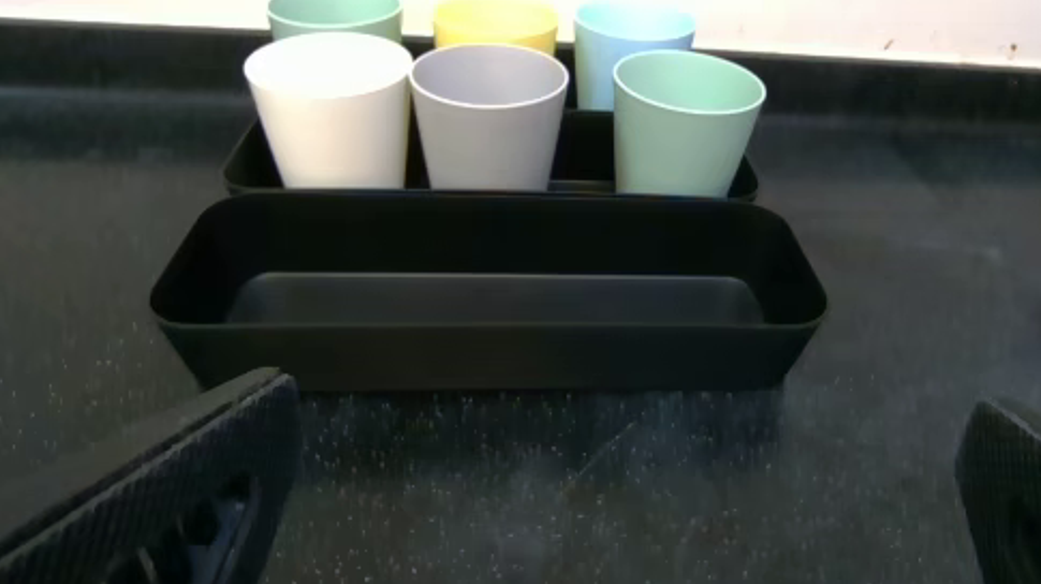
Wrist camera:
Input: The dark tray seen at <378, 293> — how long is it? Measure in cm. Leave out the unit.
Output: 26.3
Input: How far does the camera sit from the dark tray seen at <378, 293>? Measure in cm. Leave out the unit.
Output: 32.8
Input: farther from camera: the yellow cup seen at <520, 13> or the green cup seen at <687, 117>?
Output: yellow cup
Input: would the green cup seen at <687, 117> be more than 10 cm across
Output: Nope
